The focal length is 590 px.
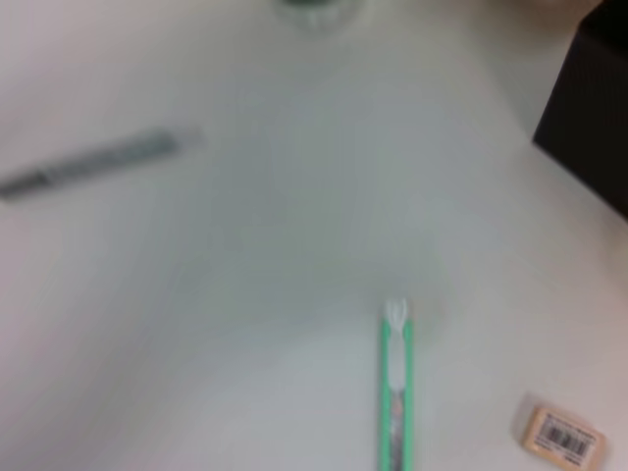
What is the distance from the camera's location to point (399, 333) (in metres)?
0.311

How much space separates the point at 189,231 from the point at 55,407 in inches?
4.75

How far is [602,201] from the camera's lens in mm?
313

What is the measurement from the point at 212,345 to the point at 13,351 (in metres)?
0.118

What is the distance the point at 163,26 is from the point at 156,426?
0.817 ft

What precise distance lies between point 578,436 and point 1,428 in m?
0.303

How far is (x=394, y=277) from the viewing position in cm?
32.0

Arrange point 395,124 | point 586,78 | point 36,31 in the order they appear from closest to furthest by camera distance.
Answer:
1. point 586,78
2. point 395,124
3. point 36,31

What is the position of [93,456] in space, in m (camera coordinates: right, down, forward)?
(-0.121, 0.117, 0.319)

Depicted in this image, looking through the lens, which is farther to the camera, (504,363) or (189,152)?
(189,152)

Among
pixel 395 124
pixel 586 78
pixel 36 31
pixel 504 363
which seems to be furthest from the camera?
pixel 36 31

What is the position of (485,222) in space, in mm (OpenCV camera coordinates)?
(88, -8, 320)

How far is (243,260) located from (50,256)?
118 millimetres

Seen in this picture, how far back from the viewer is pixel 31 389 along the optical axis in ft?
1.098

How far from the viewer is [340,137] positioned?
34.7cm

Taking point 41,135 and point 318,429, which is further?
point 41,135

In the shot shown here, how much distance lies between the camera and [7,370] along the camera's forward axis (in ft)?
1.116

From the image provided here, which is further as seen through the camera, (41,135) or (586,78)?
(41,135)

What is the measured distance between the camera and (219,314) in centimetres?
32.9

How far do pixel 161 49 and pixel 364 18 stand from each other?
131 mm

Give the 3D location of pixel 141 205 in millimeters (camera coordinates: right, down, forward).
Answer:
(-107, -19, 355)

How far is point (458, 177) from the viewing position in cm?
32.9

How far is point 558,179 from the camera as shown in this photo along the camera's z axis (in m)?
0.320
